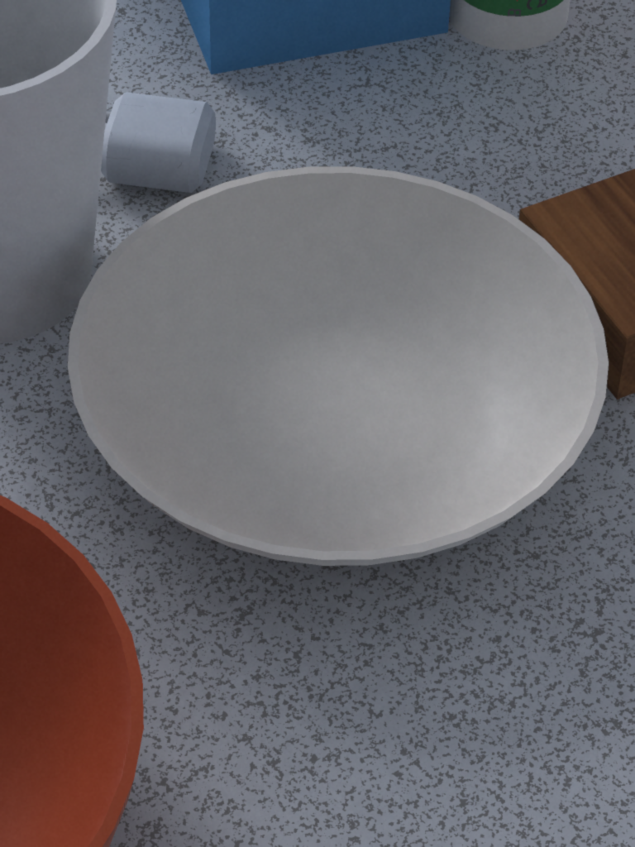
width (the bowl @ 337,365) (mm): 156
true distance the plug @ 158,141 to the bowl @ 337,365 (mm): 103
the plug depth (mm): 754
